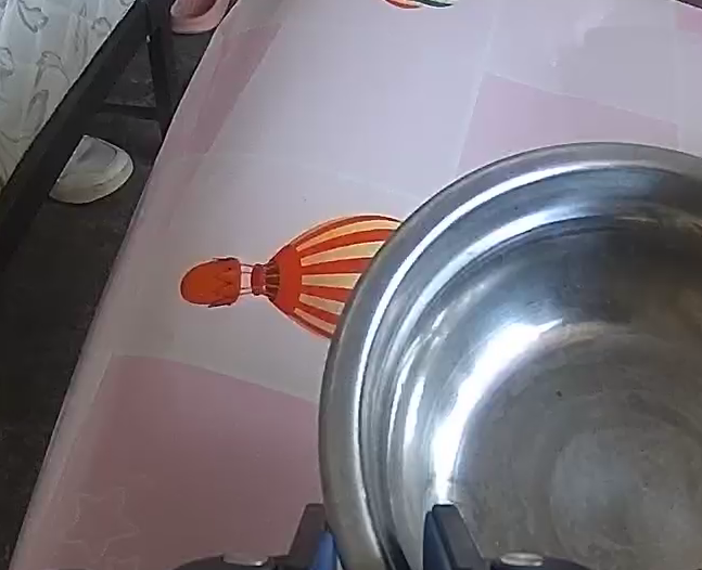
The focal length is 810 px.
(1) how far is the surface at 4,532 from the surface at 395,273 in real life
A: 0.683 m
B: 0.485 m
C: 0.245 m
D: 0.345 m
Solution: A
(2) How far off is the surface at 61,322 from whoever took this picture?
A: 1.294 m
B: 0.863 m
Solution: B
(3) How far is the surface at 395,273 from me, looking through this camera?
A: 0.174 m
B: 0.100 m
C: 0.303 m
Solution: A
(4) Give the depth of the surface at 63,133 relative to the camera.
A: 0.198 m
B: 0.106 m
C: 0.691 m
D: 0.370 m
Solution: C
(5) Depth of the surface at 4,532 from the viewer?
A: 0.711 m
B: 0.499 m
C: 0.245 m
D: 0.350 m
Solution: A
